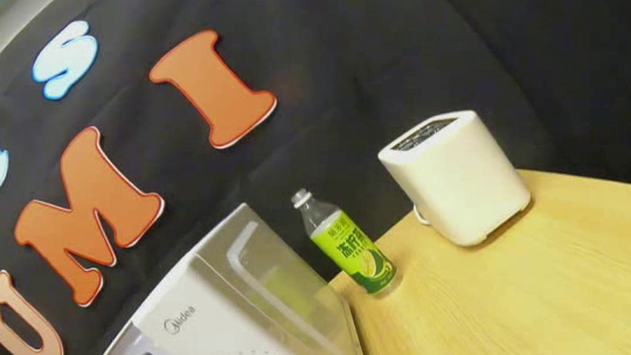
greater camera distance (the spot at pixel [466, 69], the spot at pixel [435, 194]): spot at pixel [466, 69]
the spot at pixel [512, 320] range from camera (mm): 310
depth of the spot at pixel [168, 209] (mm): 786
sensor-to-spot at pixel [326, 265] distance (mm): 821
